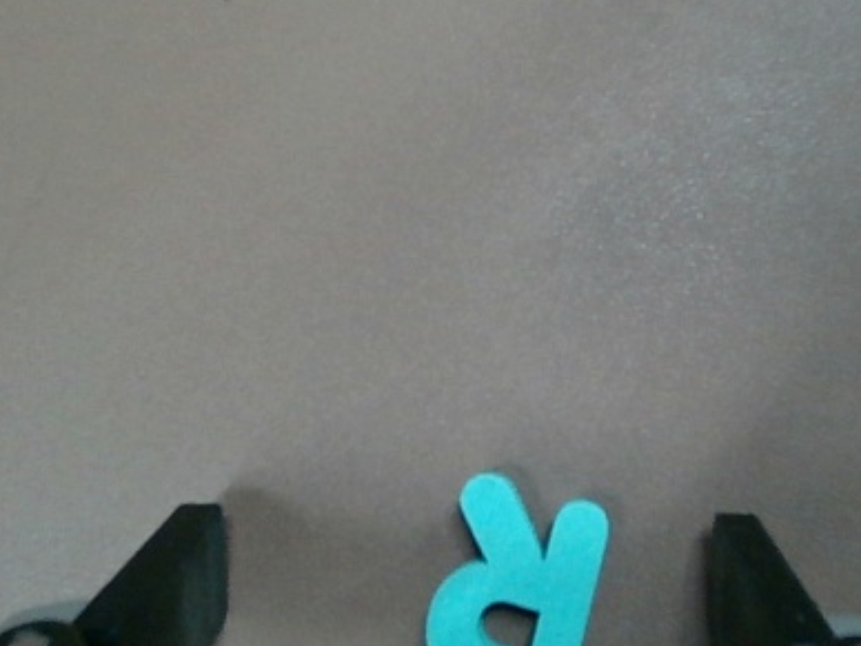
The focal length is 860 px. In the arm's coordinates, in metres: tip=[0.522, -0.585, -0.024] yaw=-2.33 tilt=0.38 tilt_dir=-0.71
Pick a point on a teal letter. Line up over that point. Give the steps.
Teal letter: pixel (549, 584)
Spot straight below the gripper: (470, 554)
Gap right in the picture ≈ 0.015 m
Gap up in the picture ≈ -0.003 m
Picture right, in the arm's axes = (cos(yaw), sin(yaw)) = (cos(-2.33), sin(-2.33)) = (-0.688, -0.725)
Picture up, in the arm's axes = (-sin(yaw), cos(yaw)) = (0.725, -0.688)
Move = gap right × picture right + gap up × picture up = 0.015 × (-0.688, -0.725) + (-0.003) × (0.725, -0.688) = (-0.012, -0.009) m
Goal = tip + move = (0.522, -0.585) + (-0.012, -0.009) = (0.510, -0.594) m
Length of the move = √((-0.012)² + (-0.009)²) = 0.015 m
Lined up already (within 0.02 m)? 0.015 < 0.02, so yes
